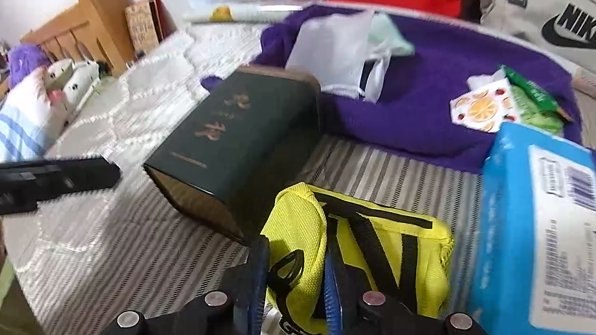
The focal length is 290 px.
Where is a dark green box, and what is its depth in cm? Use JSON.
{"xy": [237, 138], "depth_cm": 17.0}
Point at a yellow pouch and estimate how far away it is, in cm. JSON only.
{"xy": [359, 240], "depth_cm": 12.8}
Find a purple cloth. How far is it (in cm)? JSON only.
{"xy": [429, 133], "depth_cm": 19.8}
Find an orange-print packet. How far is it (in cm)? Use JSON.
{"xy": [483, 107], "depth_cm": 21.2}
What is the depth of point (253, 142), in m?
0.168
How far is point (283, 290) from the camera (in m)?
0.106
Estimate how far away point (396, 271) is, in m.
0.122
